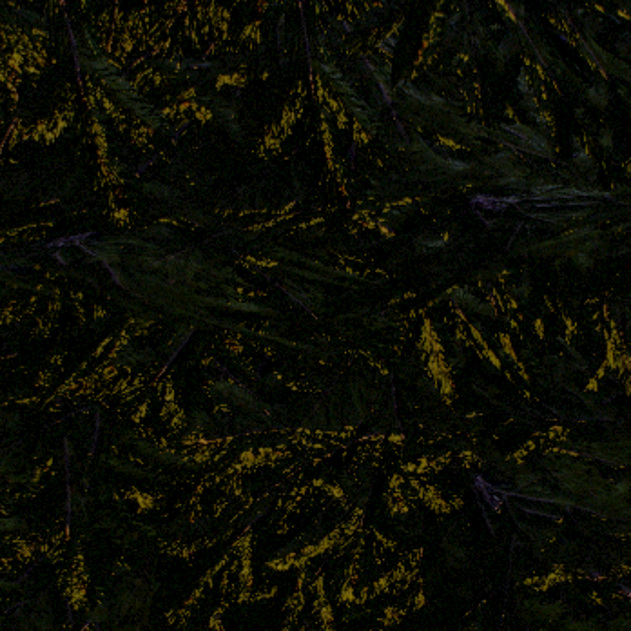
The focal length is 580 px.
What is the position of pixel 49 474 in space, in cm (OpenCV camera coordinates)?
(-63, 39, 140)

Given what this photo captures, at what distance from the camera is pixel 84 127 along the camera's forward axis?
45.0 inches

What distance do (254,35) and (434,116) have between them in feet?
2.34

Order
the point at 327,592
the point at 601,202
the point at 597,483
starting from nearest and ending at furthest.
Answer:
the point at 601,202, the point at 597,483, the point at 327,592

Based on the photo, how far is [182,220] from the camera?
4.00ft

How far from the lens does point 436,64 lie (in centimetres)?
170

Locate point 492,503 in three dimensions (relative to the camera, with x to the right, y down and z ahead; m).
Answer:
(0.48, 0.51, 1.47)

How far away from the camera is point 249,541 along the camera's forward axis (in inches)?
59.8

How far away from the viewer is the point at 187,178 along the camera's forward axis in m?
1.47

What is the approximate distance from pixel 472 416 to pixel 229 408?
72 cm

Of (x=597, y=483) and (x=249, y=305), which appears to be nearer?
(x=249, y=305)

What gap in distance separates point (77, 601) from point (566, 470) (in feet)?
4.21

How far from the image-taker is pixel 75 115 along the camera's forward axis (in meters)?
1.14

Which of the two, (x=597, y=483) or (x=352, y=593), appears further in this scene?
(x=597, y=483)

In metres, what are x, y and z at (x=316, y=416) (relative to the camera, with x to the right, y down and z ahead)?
(0.01, 0.31, 1.73)

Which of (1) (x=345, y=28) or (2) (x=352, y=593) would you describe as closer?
(2) (x=352, y=593)

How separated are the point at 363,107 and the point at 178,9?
48 centimetres

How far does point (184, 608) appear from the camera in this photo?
56.6 inches

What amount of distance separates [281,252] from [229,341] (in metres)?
1.00

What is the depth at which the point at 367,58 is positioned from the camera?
1.70 metres

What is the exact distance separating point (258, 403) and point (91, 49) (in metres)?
0.91

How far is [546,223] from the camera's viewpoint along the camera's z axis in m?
0.87

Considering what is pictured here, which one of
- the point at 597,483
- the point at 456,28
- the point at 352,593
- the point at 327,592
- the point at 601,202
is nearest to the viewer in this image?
the point at 601,202
